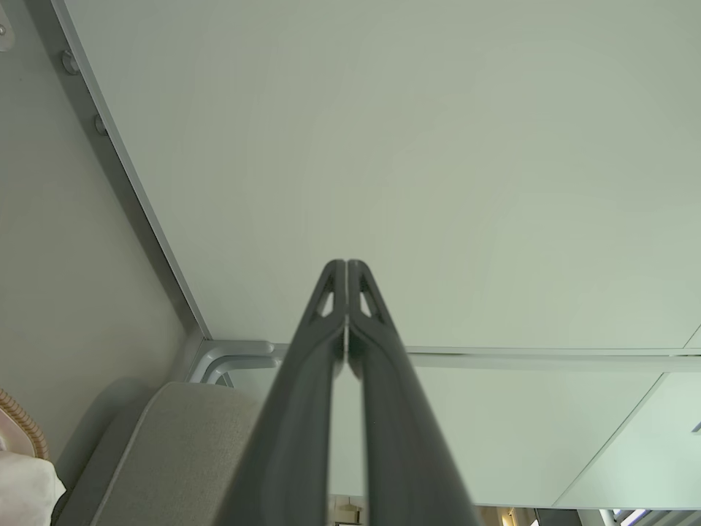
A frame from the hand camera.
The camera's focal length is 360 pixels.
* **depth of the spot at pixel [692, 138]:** 49.0 cm.
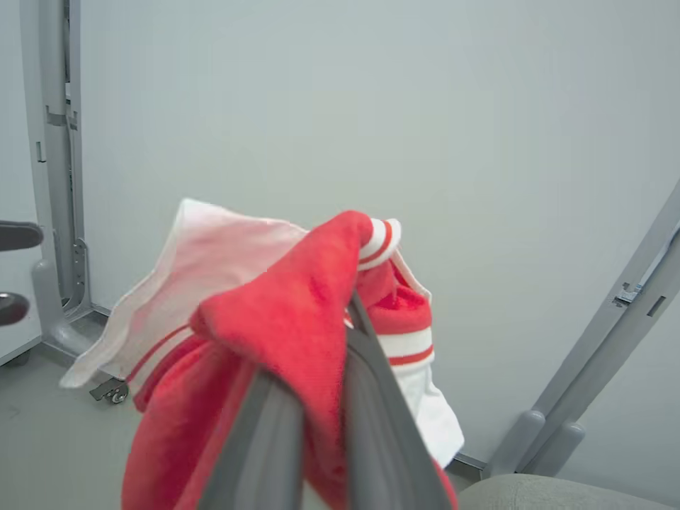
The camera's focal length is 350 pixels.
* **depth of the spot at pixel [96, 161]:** 63.0 cm.
